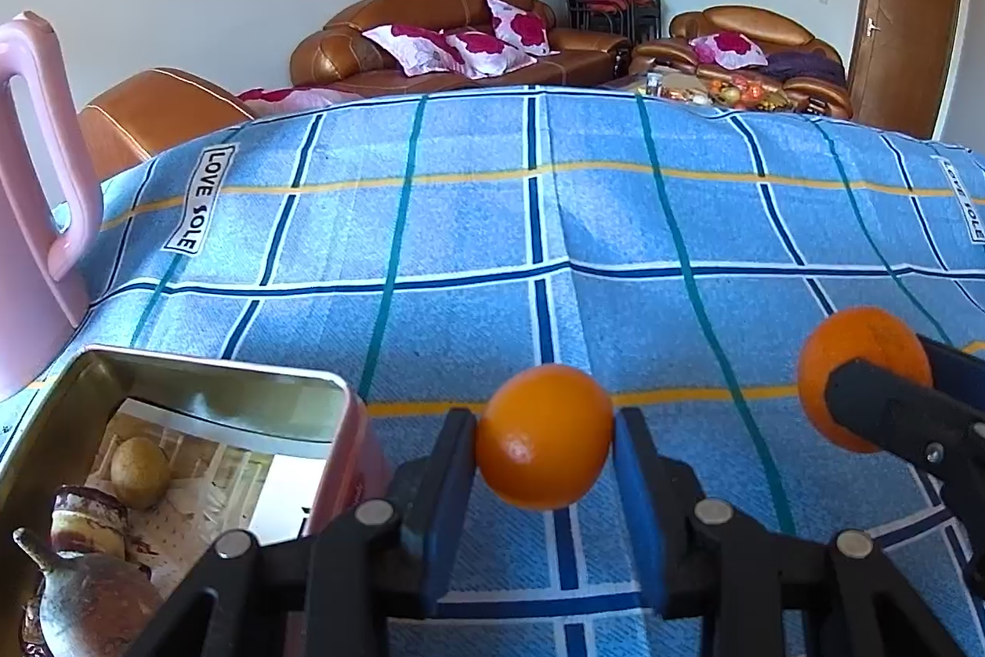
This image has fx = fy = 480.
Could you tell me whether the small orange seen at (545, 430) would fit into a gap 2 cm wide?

No.

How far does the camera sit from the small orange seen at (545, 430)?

About 10.7 cm.

